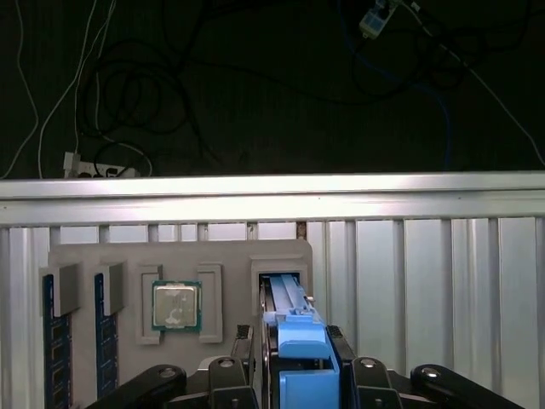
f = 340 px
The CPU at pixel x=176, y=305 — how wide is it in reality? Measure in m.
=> The CPU at pixel x=176, y=305: about 0.036 m.
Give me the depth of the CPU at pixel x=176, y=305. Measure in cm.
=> I'd say 25.0 cm.
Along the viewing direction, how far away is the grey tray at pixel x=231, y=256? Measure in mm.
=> I'd say 264 mm.
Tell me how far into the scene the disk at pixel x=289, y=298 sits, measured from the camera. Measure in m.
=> I'd say 0.178 m.
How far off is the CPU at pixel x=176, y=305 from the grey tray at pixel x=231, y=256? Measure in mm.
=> About 54 mm, straight-line.
